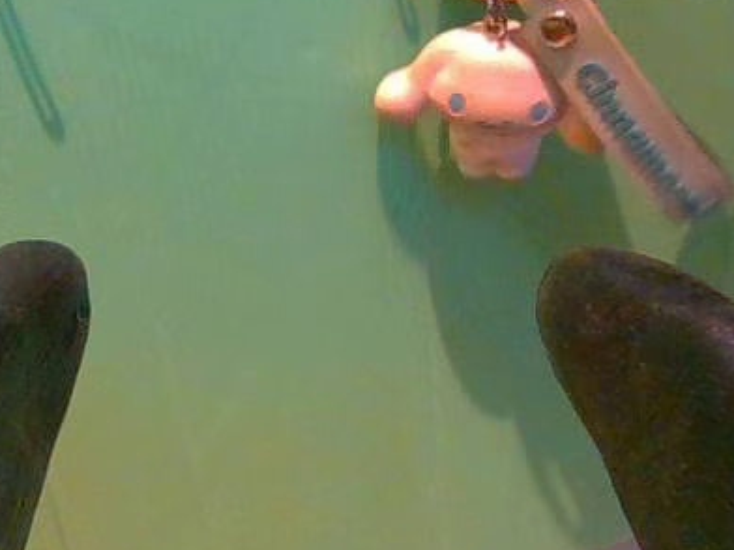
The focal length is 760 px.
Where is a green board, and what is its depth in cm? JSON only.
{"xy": [324, 448], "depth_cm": 25.4}
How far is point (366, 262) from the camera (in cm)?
22.5
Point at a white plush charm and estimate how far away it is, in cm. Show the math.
Position in the image: (500, 105)
Opposite edges: (423, 49), (542, 137)
Size in pixels = sqrt((542 - 423)^2 + (137 - 49)^2) = 148 px
Actual size: about 3.7 cm
Distance = focal length * actual size / size in pixels = 760 * 3.7 / 148 = 19.0 cm
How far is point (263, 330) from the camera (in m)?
0.223
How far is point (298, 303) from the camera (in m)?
0.223
